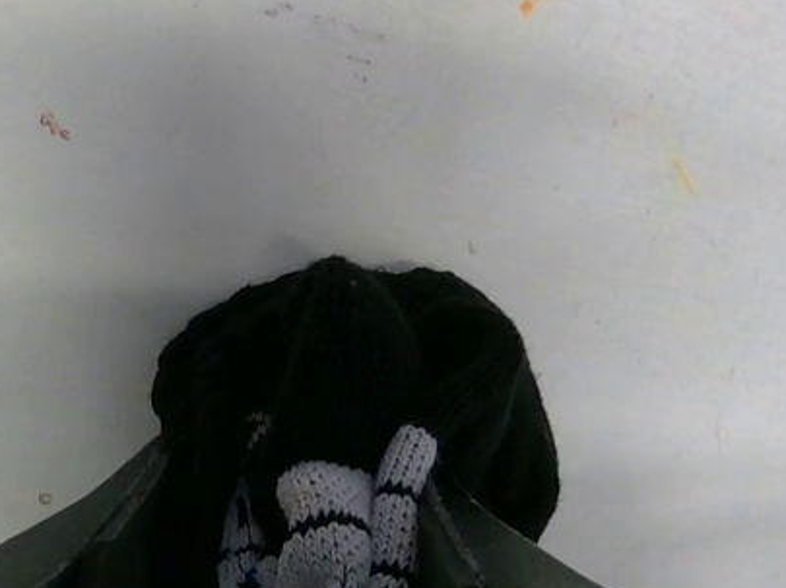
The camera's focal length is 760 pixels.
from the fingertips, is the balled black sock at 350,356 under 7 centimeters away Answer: Yes
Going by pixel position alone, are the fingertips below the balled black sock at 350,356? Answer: Yes
